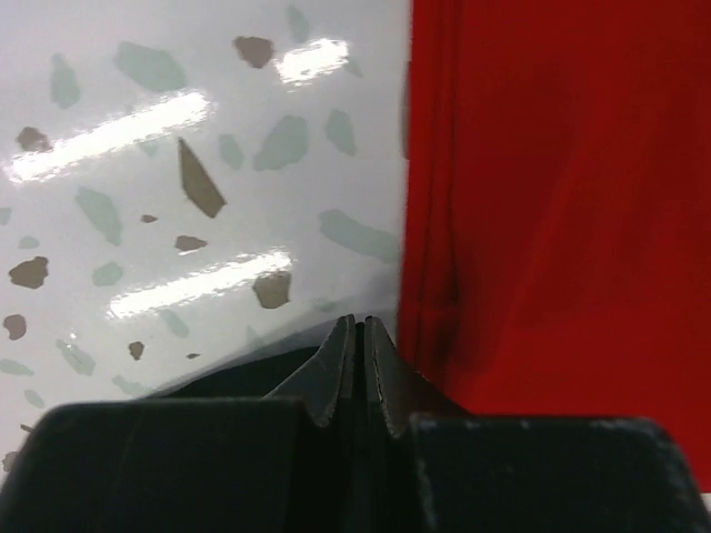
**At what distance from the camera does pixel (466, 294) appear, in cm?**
14.7 centimetres.

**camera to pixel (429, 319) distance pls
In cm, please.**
15.7 centimetres.

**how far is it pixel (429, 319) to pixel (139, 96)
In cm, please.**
11.8 centimetres.

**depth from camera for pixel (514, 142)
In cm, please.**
12.3 centimetres.

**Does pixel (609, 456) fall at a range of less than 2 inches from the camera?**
Yes.

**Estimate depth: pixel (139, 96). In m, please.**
0.131 metres.

